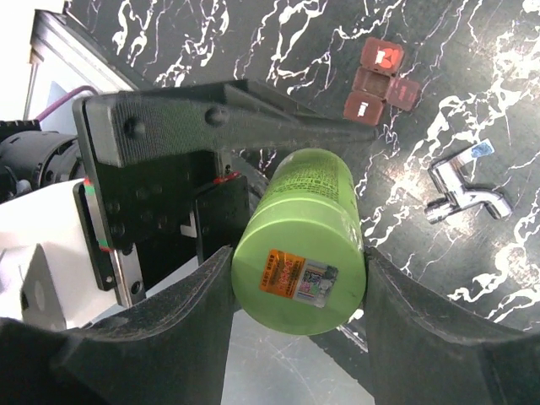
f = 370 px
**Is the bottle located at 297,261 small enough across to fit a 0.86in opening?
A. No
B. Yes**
A

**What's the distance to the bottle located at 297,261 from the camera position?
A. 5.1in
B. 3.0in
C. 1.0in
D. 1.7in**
A

